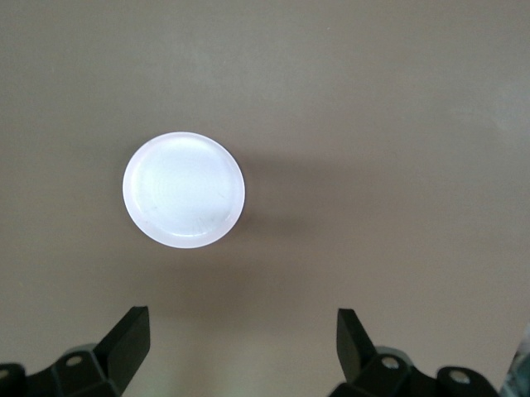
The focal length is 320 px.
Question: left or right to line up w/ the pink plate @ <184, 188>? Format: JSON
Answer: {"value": "left"}

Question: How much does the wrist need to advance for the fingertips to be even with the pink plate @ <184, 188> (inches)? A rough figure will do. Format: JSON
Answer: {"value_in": 14}

